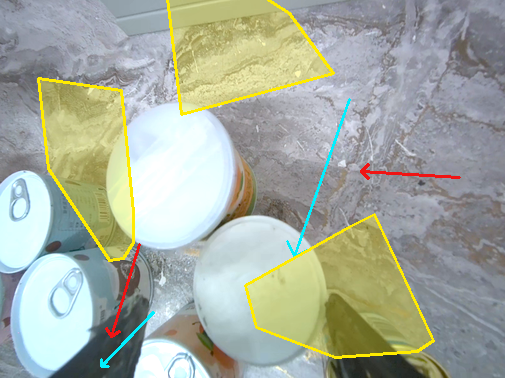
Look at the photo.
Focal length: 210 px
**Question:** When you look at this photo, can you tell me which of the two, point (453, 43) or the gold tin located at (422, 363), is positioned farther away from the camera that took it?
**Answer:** Point (453, 43)

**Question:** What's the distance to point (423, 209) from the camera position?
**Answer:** 0.164 m

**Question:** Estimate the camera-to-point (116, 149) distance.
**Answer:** 0.113 m

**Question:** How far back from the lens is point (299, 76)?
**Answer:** 0.194 m

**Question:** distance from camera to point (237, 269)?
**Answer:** 0.093 m

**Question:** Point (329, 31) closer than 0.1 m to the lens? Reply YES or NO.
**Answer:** NO

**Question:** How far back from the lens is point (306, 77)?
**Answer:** 0.193 m

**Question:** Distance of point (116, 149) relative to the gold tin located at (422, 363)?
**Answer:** 0.186 m

